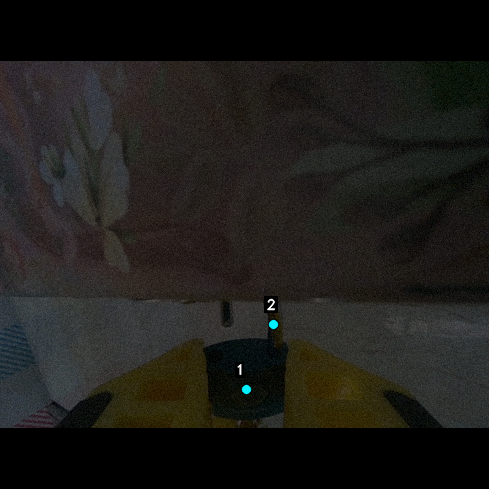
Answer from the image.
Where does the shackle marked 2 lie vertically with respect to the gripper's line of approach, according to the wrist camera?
19 millimeters up

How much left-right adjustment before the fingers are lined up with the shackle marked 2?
7 millimeters right

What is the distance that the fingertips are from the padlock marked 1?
17 millimeters

